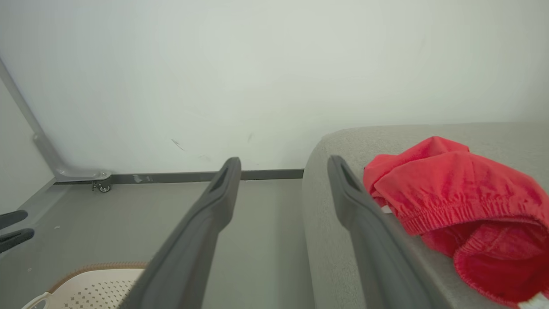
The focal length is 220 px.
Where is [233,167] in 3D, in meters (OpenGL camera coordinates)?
(-0.019, -0.006, -0.103)

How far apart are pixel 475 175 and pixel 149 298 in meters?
0.246

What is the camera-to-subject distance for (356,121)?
767mm

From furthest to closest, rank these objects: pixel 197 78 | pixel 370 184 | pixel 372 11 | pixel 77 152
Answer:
pixel 77 152
pixel 197 78
pixel 372 11
pixel 370 184

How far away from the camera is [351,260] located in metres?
0.271

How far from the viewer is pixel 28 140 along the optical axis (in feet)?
2.360

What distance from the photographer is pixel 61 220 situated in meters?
0.740

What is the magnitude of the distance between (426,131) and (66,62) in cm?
99.9

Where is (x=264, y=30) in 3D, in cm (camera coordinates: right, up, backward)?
(-2.8, 34.3, -60.9)

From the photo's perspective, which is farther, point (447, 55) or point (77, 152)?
point (77, 152)

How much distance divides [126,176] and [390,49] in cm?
105.0

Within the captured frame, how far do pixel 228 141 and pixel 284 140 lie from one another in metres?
0.205

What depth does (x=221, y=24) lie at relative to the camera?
0.600m

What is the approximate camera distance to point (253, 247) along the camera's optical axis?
651mm

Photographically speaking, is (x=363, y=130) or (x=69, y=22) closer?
(x=363, y=130)

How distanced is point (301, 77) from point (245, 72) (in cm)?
17.2

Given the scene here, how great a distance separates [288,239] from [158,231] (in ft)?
1.375

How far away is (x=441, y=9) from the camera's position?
0.573 m

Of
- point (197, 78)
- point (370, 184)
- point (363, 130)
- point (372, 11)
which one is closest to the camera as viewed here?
point (370, 184)

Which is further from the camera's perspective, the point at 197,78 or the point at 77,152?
the point at 77,152

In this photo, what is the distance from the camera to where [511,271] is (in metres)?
0.170

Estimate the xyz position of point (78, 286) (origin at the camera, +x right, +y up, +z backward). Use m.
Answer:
(-0.415, -0.280, -0.440)

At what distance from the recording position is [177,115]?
749mm
